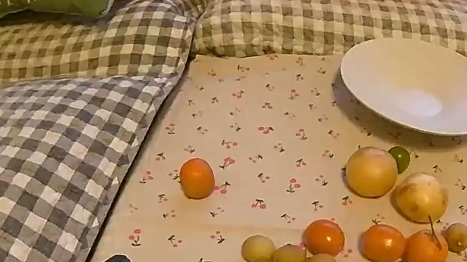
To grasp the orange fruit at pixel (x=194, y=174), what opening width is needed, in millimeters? About 34 mm.
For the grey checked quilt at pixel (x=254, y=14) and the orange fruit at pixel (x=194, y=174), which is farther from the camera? The more distant is the grey checked quilt.
